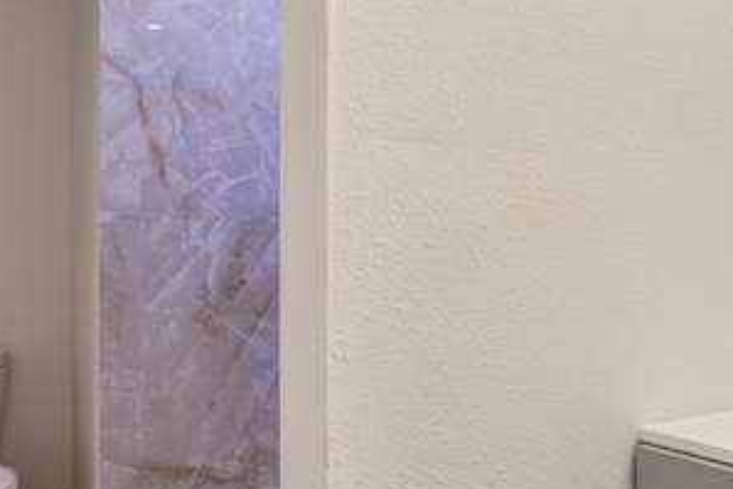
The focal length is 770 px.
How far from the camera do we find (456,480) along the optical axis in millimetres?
1013

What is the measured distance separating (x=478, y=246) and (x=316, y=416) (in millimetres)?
307

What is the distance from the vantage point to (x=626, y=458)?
117cm

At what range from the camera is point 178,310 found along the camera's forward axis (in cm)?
251

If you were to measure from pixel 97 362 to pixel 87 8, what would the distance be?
1.17 m

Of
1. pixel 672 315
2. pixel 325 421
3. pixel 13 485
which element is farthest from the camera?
pixel 13 485

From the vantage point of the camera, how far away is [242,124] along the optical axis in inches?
103

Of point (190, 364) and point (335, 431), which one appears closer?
point (335, 431)

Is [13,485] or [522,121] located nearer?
[522,121]

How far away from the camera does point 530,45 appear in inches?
42.2

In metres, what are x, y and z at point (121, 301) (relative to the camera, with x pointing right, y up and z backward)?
(-0.73, -0.17, -2.44)

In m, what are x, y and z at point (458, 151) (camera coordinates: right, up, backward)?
(0.13, 0.12, -1.01)

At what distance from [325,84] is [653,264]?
2.05 feet

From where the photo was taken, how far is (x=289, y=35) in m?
1.03

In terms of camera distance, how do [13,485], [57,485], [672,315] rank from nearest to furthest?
[672,315]
[13,485]
[57,485]

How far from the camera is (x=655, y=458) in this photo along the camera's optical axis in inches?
44.8

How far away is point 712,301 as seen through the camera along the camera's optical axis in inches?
50.3

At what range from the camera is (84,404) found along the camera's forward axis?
2.70 metres

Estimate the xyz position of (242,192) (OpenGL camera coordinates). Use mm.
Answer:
(-397, 170, -2610)

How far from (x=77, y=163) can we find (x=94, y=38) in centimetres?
58

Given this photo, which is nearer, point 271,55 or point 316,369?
point 316,369

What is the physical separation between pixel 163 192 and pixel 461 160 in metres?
1.65

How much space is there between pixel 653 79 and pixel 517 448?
2.06ft
